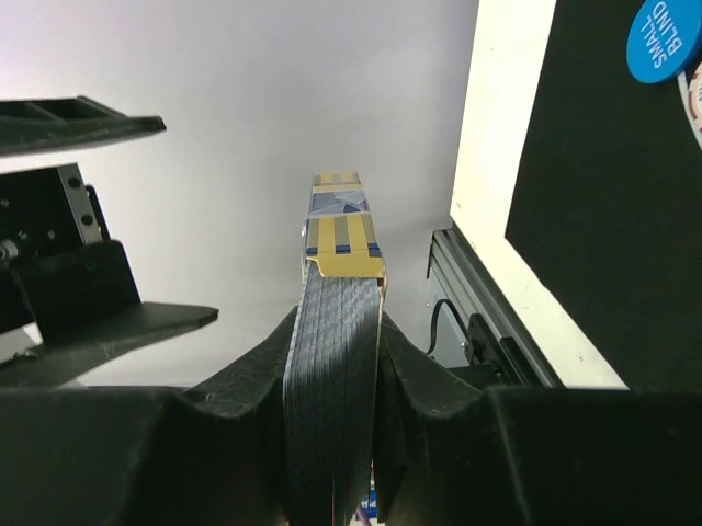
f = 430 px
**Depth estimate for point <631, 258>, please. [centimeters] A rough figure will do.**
27 centimeters

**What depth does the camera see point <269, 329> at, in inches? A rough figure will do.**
30 inches

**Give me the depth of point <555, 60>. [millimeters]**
343 millimeters

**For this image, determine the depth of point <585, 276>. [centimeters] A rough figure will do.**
32 centimeters

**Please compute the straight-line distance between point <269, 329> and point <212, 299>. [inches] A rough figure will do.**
4 inches

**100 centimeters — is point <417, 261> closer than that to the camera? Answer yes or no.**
Yes

